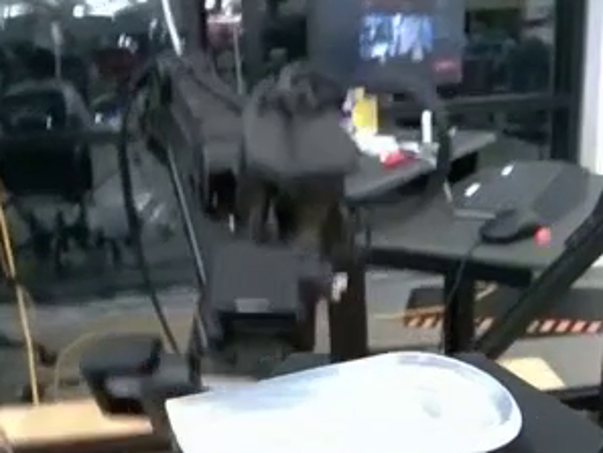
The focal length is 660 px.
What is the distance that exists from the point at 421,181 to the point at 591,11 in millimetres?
2158

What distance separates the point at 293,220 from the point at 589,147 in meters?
3.218

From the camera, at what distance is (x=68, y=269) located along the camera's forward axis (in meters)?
3.197

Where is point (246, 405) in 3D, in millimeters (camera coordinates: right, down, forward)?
(-7, 23, 83)

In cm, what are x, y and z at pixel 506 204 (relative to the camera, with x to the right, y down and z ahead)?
(36.1, -3.9, 114.6)

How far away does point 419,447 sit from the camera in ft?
0.237

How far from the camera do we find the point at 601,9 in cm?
304.3

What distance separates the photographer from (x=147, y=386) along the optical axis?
1.138 feet

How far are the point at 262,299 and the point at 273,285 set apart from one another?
0.40 inches

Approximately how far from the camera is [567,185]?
124.1 cm

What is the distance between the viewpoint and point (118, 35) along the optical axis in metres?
3.081

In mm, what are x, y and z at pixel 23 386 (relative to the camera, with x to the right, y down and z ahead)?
(-913, 529, 2160)

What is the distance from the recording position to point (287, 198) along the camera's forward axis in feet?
1.181

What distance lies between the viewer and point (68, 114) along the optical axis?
3.110 m

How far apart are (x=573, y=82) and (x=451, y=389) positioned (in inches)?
140.47

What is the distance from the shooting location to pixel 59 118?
10.198 feet

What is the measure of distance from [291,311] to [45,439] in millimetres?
423
